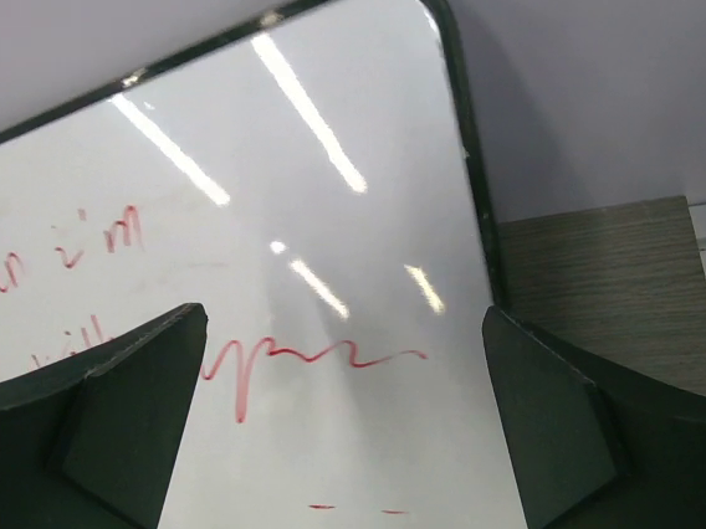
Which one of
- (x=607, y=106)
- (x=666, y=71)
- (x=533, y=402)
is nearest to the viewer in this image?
(x=533, y=402)

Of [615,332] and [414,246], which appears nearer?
[414,246]

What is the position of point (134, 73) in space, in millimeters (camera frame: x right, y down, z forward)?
(-92, -80, 201)

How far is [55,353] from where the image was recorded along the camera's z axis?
295mm

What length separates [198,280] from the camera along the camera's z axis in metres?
0.23

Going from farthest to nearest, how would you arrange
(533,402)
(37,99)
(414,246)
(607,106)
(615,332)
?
(615,332) > (37,99) > (607,106) > (414,246) > (533,402)

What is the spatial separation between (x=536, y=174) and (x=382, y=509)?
192 mm

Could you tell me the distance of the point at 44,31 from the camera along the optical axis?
198 millimetres

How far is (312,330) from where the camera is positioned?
208mm

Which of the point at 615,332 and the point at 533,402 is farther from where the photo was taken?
the point at 615,332

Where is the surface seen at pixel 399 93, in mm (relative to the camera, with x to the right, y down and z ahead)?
(15, -57, 160)

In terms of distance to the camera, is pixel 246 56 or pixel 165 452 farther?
pixel 246 56

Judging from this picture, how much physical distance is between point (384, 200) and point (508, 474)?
0.389 ft

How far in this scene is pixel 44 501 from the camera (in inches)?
2.87

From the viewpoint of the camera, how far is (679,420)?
6.1 cm

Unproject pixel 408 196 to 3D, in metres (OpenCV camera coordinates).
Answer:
(0.019, -0.024, 0.171)

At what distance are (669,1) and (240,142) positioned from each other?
16.3cm

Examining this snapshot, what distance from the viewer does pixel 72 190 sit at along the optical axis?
240mm

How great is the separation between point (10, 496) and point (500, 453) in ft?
0.55

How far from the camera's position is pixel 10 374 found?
32.7 cm

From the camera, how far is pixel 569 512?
3.58 inches

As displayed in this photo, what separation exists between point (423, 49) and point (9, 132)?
8.68 inches

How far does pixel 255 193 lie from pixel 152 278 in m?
0.08
